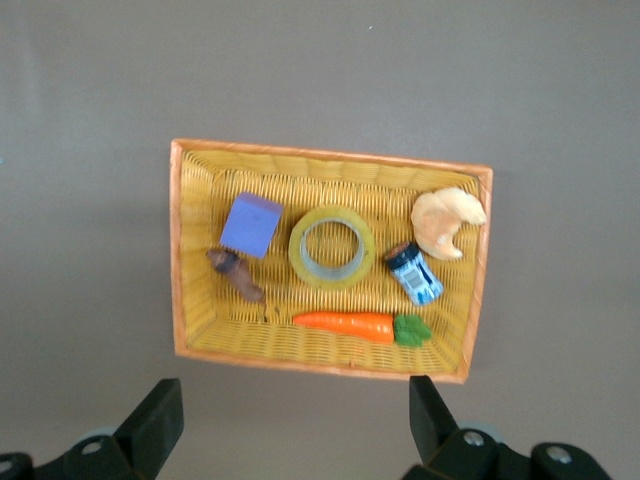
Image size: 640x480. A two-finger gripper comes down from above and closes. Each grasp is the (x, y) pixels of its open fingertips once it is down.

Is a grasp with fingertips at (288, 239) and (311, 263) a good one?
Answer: No

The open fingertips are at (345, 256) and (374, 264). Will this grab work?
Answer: Yes

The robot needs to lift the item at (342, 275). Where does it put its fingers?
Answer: [[346, 237], [380, 237]]

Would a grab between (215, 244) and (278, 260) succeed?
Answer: No

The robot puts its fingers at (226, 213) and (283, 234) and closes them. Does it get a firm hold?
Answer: Yes

